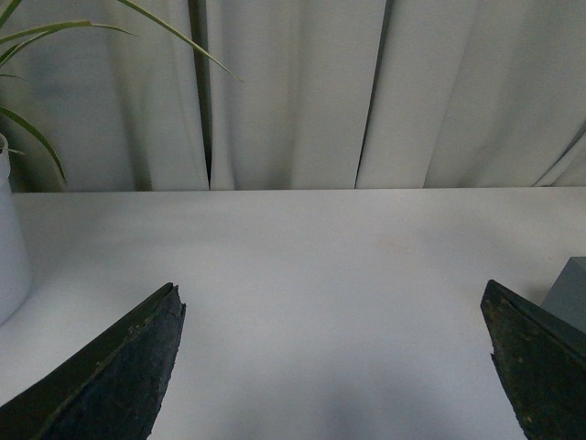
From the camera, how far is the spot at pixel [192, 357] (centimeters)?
About 29.5 cm.
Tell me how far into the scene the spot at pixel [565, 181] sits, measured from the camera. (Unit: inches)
About 22.7 in.
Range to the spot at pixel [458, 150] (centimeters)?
About 52.7 cm.
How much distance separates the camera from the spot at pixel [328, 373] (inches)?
About 11.4 in.
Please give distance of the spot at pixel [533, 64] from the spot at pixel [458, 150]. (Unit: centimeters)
About 13.4 cm.
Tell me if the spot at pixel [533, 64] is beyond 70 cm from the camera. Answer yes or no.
No.
